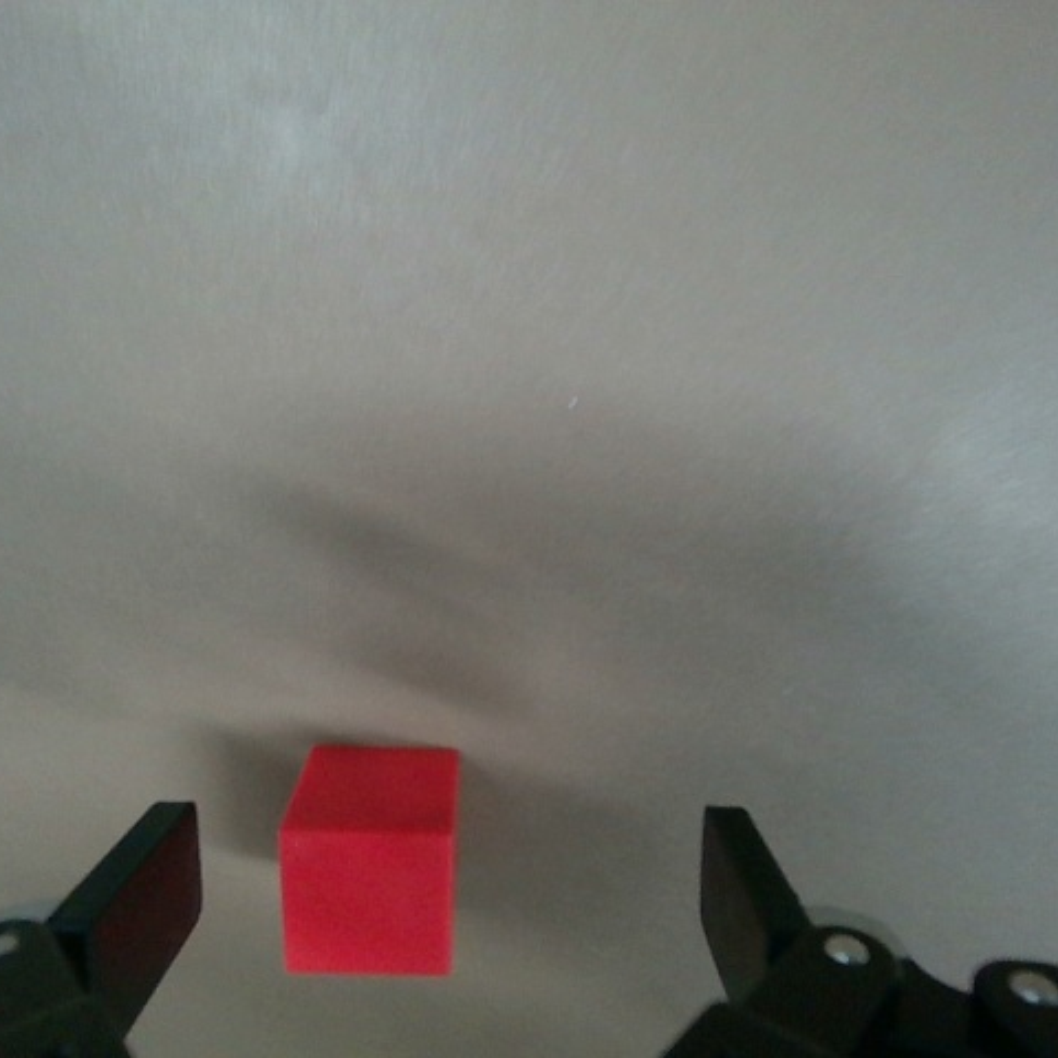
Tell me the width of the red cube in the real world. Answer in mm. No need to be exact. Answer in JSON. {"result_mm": 33}
